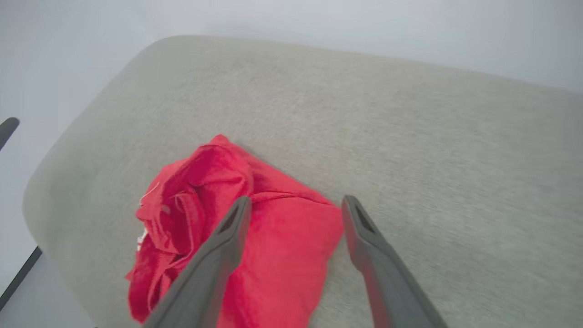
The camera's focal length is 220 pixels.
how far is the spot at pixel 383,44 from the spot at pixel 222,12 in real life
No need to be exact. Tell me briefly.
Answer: Best guess: 43 cm.
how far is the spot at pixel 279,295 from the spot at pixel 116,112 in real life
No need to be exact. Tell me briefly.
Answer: Best guess: 48 cm.
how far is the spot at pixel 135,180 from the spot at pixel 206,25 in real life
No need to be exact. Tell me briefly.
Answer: Best guess: 54 cm.
